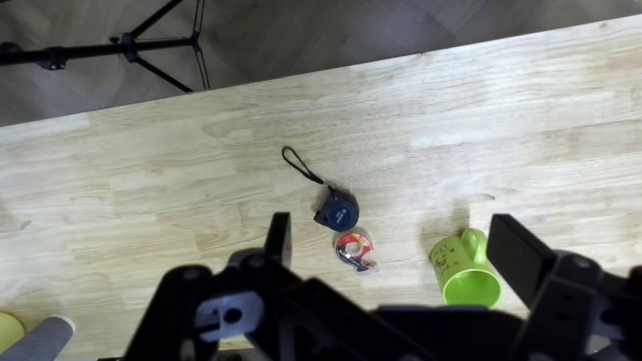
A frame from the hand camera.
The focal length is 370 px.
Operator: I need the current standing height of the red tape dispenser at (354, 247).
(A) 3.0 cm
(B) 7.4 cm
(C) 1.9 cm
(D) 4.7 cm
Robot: C
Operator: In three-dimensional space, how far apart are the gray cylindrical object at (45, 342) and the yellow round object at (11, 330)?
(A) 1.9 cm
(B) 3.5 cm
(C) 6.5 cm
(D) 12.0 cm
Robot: D
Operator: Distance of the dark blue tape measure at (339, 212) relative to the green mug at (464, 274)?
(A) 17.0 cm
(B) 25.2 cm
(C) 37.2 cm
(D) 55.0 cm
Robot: B
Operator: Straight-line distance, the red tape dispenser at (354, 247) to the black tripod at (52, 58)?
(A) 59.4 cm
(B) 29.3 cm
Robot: A
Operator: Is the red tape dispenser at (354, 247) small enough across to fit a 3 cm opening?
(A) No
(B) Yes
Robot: A
